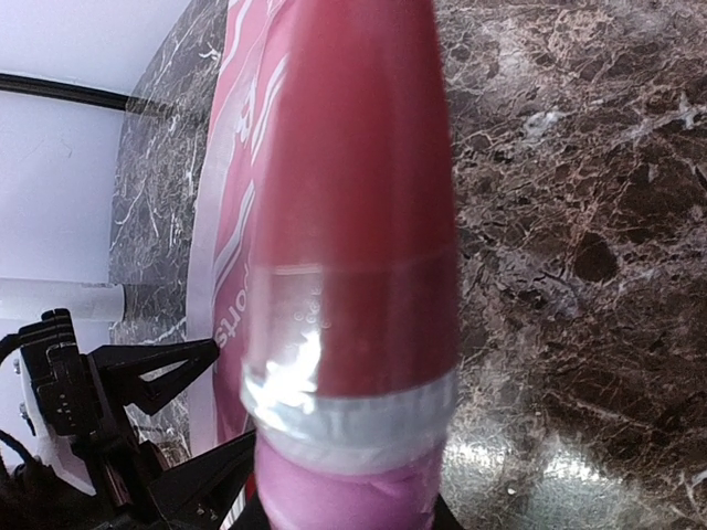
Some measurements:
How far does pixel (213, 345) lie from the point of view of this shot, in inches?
about 9.3 in
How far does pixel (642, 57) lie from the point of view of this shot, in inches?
about 3.7 in
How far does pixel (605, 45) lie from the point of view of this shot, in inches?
about 4.0 in
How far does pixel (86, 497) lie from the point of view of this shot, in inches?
about 5.1 in
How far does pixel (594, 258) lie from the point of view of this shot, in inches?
about 4.3 in
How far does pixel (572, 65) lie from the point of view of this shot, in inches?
about 4.5 in
